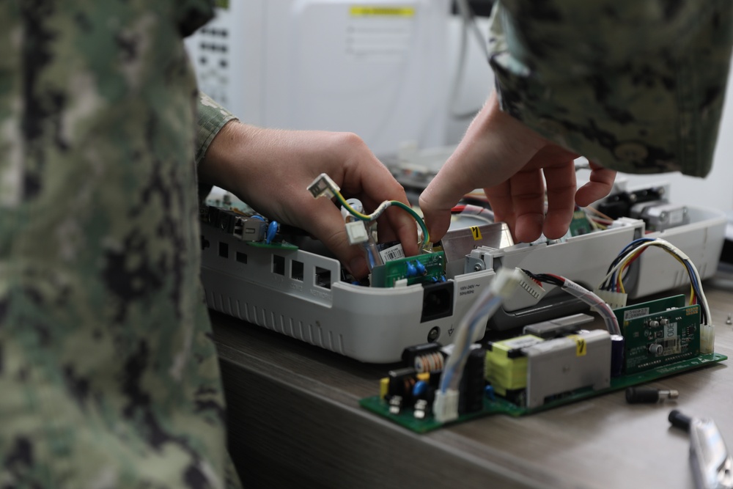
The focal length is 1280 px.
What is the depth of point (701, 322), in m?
0.83
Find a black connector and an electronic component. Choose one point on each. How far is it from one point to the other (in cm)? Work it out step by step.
Black connector: at (649, 394), depth ≈ 75.7 cm
Electronic component: at (567, 366), depth ≈ 75.1 cm
Difference in the image plane ≈ 5.2 cm
Depth difference = 75.7 − 75.1 = 0.6 cm
Distance = √(difference in the image plane² + depth difference²) = √(5.2² + 0.6²) = 5.2 cm
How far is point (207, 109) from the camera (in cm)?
91.0
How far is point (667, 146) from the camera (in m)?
0.69
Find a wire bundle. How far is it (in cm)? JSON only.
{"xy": [636, 252], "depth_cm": 84.4}
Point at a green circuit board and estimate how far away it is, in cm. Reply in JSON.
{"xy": [555, 403], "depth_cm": 75.0}
